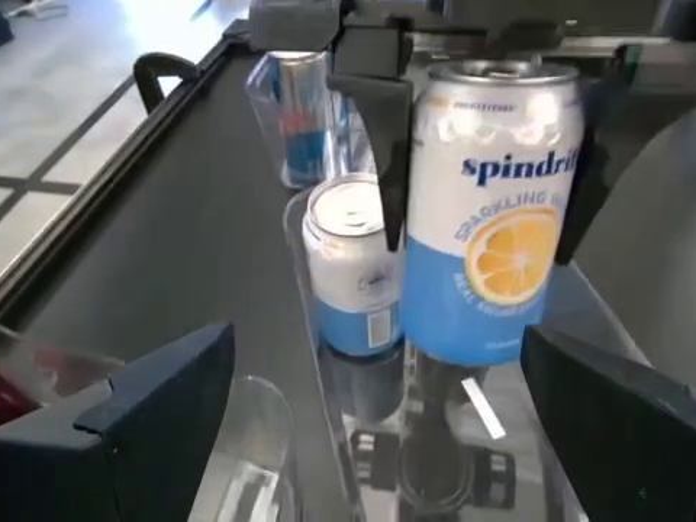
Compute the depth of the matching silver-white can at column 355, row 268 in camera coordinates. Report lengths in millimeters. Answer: about 267 mm
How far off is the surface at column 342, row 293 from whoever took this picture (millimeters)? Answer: about 284 mm
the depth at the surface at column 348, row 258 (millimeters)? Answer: about 262 mm
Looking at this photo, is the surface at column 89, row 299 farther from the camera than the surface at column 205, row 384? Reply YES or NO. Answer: YES
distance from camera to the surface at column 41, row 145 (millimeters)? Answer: about 2128 mm
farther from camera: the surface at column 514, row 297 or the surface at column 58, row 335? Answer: the surface at column 58, row 335
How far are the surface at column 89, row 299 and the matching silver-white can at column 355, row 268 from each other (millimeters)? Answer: about 269 mm
